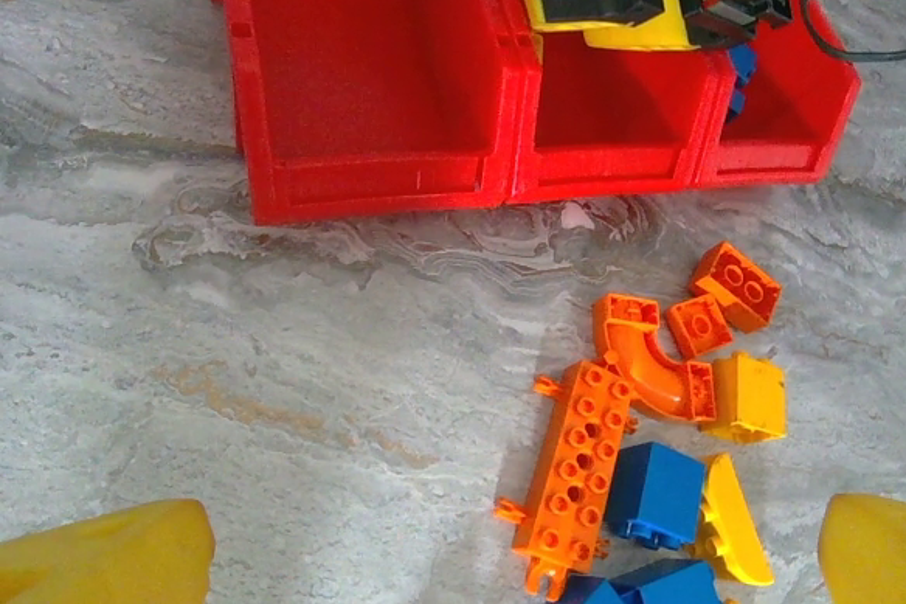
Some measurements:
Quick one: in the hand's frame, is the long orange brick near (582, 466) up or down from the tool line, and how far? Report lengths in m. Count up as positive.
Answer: -0.124
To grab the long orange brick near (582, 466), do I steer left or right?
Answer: right
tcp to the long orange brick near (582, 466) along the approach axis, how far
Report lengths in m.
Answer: 0.161
